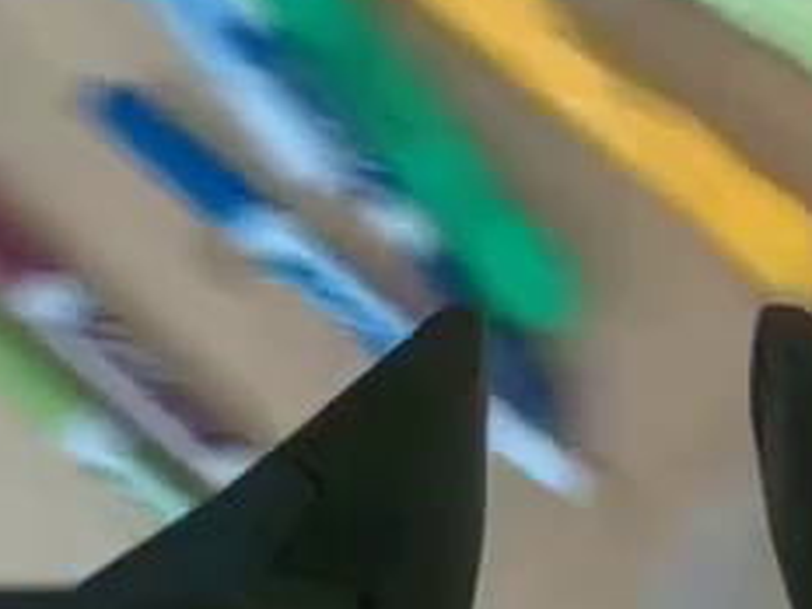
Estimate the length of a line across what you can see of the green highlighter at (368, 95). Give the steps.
Real size: about 1.9 cm
Endpoints: (340, 117), (413, 63)
Size in pixels = sqrt((413 - 340)^2 + (117 - 63)^2) = 91 px
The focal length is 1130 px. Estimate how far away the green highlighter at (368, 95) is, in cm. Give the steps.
Distance from the camera = focal length * real size / size in pixels = 1130 * 1.9 / 91 = 23.6 cm
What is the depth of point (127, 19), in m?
0.257
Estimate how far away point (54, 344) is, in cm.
26.4
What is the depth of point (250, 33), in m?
0.243
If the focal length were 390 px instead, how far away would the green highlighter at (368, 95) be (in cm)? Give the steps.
Distance from the camera = focal length * real size / size in pixels = 390 * 1.9 / 91 = 8.1 cm
